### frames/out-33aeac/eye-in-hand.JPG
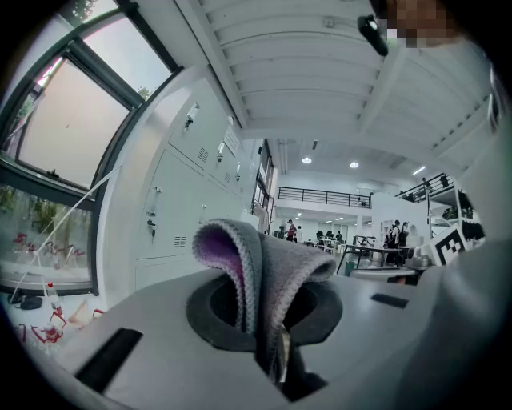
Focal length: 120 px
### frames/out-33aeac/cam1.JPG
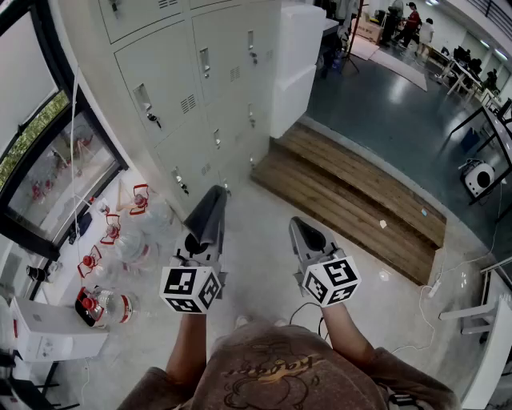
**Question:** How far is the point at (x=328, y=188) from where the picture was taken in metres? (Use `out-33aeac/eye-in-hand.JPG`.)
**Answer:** Approximately 5.8 m.

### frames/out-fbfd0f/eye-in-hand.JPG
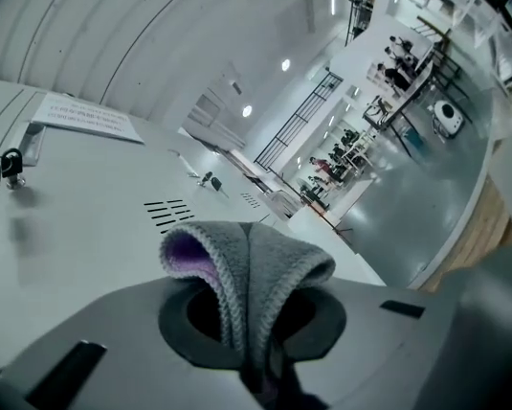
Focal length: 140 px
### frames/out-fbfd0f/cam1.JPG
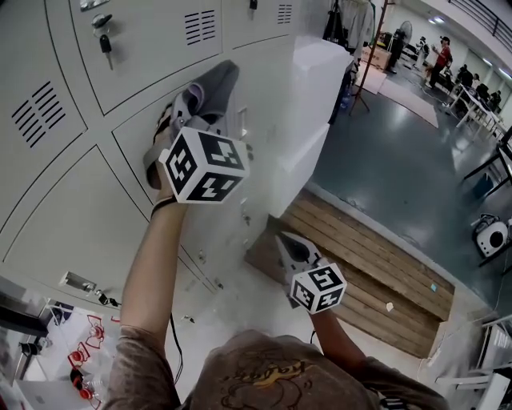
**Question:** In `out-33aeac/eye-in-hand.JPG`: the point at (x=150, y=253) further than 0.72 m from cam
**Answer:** No

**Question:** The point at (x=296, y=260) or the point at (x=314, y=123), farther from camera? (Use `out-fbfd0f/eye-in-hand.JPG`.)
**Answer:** The point at (x=314, y=123).

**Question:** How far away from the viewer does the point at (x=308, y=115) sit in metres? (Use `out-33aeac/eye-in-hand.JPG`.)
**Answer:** Somewhere near 1.5 m.

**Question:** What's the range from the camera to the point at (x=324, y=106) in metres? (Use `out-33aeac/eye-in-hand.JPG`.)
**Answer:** About 1.3 m from the camera.

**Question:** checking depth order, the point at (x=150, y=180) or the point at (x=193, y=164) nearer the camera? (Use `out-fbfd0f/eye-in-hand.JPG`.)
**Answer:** The point at (x=150, y=180) sits closer.

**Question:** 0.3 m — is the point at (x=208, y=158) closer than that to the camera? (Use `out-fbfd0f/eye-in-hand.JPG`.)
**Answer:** No

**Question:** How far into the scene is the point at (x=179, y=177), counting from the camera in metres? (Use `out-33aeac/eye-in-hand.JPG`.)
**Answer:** That's 0.5 m.

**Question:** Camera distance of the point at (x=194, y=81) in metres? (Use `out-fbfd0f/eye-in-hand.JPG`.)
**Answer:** It's 0.9 m away.

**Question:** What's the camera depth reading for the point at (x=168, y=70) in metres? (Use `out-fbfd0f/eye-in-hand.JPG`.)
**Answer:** That's 0.8 m.

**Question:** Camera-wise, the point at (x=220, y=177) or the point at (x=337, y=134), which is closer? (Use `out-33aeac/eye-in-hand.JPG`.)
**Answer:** That's the point at (x=220, y=177).

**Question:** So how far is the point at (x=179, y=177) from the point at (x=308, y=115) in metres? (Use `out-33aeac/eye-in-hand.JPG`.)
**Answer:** 2.0 m

